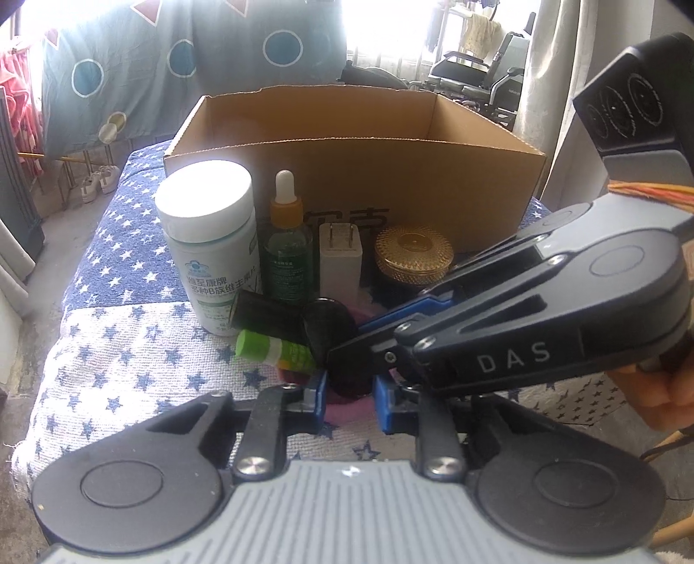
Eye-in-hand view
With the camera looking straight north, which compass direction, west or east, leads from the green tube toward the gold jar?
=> East
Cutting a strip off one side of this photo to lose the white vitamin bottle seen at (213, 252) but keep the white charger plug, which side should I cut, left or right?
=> Left
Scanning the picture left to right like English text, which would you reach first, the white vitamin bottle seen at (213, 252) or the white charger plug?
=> The white vitamin bottle
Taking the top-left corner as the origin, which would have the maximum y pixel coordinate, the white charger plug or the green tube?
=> The green tube
